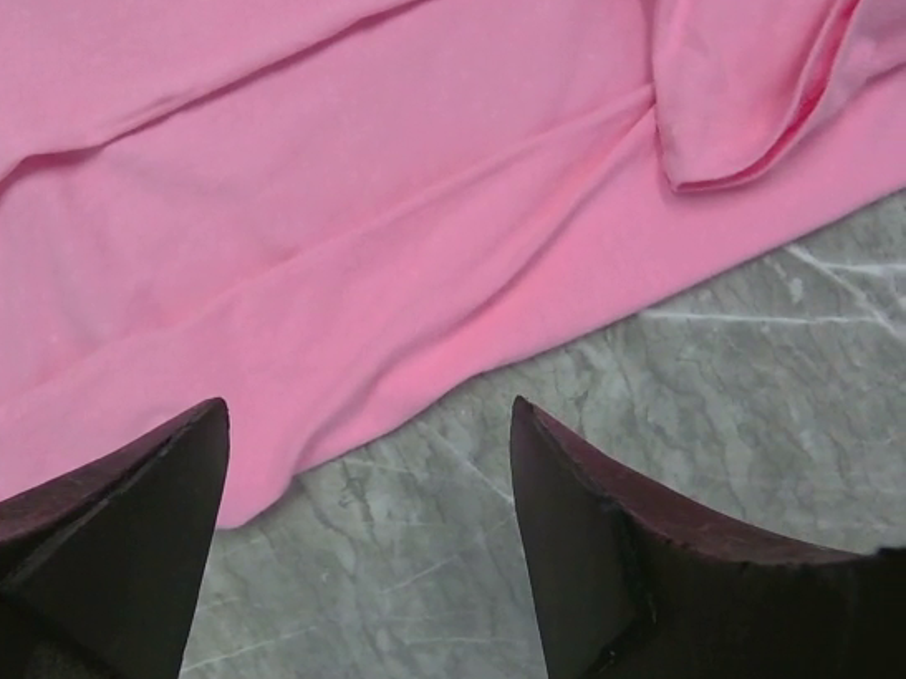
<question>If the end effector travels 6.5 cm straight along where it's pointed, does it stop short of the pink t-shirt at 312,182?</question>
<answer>Yes.</answer>
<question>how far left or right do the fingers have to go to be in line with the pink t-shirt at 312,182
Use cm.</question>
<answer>That's 2.6 cm to the left.</answer>
